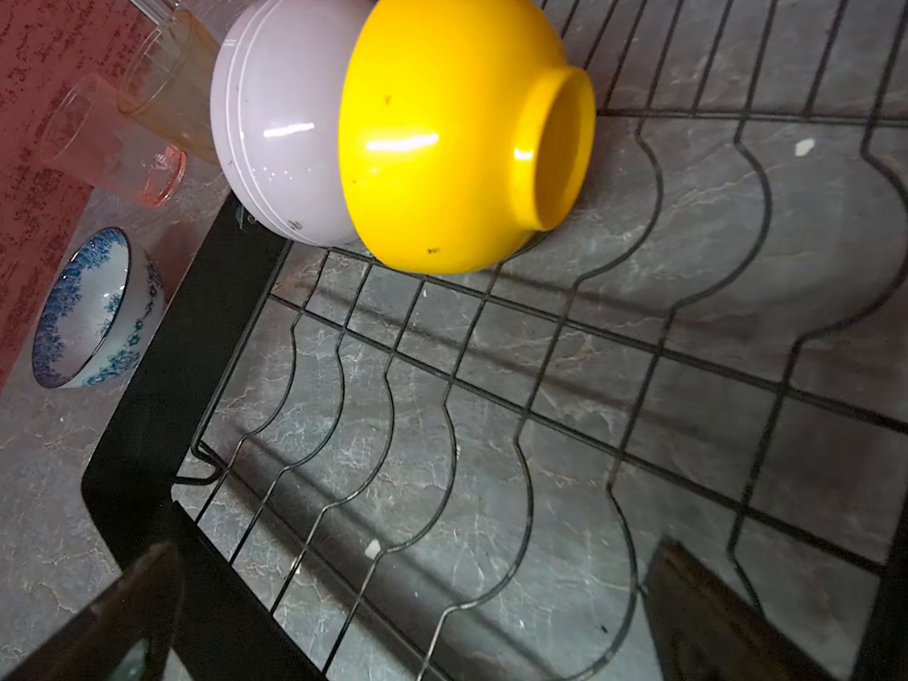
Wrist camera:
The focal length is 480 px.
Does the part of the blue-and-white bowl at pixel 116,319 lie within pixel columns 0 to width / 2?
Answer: yes
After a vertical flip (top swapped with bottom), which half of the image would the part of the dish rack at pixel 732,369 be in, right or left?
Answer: right
